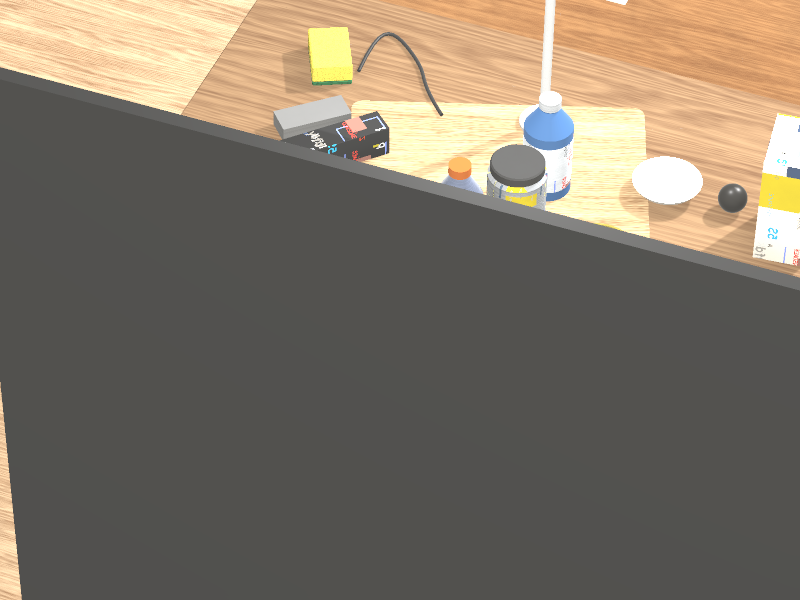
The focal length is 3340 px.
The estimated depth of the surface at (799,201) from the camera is 4.34 meters.
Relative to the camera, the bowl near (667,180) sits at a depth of 4.53 meters.
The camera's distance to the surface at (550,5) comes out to 4.46 meters.
